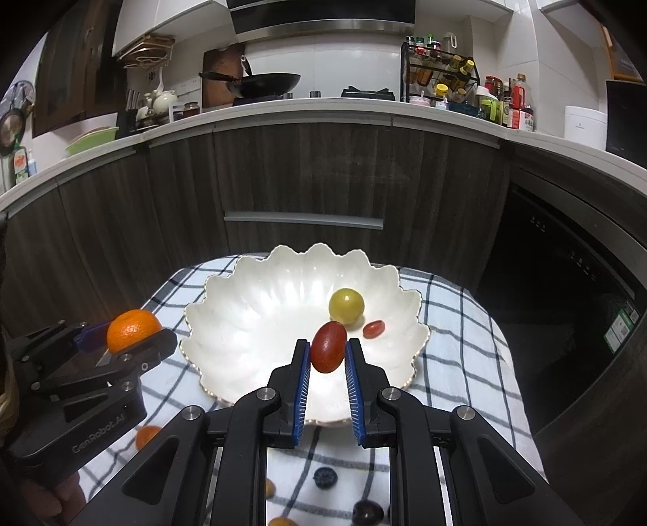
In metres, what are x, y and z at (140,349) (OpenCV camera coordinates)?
(-0.112, 0.042, 0.115)

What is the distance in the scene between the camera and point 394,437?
6.1 cm

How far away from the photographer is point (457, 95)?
71.6 cm

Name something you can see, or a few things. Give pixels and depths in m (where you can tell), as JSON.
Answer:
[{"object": "dark grape", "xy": [367, 512]}, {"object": "blueberry", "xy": [326, 476], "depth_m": 0.169}, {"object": "green grape", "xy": [346, 306], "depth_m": 0.314}, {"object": "small red tomato", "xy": [373, 329], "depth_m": 0.312}, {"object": "red grape tomato", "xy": [328, 347], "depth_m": 0.115}]

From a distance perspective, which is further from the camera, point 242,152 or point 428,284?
point 242,152

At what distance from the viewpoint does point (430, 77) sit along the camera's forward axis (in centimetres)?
76.9

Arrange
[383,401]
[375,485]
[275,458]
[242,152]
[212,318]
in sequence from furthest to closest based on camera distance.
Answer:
[242,152] > [212,318] > [275,458] > [375,485] > [383,401]

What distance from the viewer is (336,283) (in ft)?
1.251

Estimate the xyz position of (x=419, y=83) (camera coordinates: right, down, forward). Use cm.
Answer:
(43.4, -92.1, 85.0)

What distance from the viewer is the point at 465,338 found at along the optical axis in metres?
0.311

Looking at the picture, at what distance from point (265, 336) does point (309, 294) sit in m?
0.097

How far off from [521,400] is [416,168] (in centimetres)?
67.3

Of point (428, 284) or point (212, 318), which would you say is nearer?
point (212, 318)

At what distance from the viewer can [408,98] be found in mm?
780

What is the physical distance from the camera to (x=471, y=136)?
57.2cm

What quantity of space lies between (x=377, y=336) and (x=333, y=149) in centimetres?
59.6

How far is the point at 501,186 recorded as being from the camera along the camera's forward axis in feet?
2.053

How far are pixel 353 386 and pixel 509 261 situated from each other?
2.500 ft
